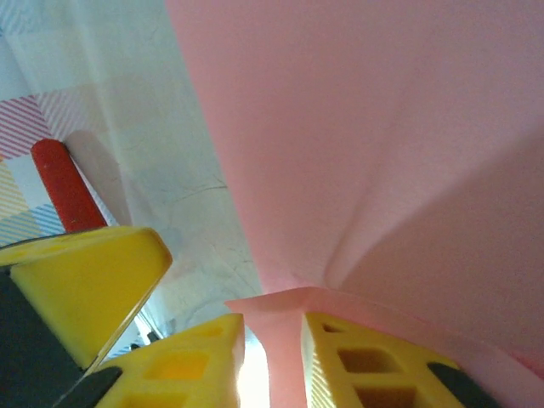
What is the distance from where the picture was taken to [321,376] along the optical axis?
0.203 ft

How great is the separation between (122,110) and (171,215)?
0.193ft

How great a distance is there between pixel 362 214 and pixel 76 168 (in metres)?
0.42

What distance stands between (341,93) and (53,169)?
41.5 centimetres

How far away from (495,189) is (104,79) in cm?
18.5

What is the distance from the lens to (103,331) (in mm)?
98

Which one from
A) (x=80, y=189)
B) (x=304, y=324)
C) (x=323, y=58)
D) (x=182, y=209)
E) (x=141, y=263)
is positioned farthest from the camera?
(x=80, y=189)

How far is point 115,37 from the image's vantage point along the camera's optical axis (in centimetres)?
13.8

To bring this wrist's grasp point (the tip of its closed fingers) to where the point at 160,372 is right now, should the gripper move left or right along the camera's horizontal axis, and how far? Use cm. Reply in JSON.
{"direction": "left", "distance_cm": 2.4}

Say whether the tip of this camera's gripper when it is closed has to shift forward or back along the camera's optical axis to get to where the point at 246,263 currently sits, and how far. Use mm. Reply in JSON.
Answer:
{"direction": "forward", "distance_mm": 31}

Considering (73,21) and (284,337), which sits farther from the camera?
(73,21)

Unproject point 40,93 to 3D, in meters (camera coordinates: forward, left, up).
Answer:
(0.416, 0.287, 0.140)

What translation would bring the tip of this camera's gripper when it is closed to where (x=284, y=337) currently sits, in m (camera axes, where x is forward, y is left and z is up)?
(0.017, -0.004, -0.008)

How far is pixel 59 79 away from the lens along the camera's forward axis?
0.27 m

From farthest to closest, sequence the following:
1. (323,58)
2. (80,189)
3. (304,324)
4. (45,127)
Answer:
1. (45,127)
2. (80,189)
3. (304,324)
4. (323,58)

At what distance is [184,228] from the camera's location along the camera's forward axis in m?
0.17

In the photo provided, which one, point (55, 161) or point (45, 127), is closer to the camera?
point (55, 161)

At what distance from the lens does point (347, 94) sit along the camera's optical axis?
6.0cm

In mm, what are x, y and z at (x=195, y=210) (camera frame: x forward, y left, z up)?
(144, 31, -2)

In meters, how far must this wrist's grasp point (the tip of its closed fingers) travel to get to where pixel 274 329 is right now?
0.02

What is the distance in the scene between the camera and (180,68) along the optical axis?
0.341ft

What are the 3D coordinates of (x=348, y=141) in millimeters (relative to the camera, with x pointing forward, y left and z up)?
(63, -15, 12)

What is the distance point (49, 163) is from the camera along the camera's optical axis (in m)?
0.39

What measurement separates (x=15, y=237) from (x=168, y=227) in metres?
0.52

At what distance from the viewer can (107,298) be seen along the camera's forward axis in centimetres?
10.1

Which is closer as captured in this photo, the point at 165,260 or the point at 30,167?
the point at 165,260
